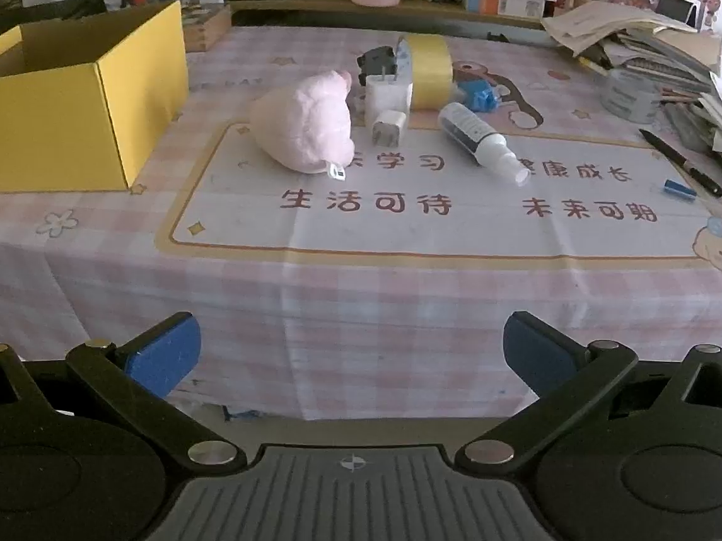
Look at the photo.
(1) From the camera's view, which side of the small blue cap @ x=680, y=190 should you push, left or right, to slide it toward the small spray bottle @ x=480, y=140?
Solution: right
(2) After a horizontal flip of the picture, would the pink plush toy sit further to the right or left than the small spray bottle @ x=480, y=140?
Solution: right
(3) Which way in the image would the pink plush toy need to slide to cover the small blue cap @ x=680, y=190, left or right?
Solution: right
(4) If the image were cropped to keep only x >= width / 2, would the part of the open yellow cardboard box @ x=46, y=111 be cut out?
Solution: yes
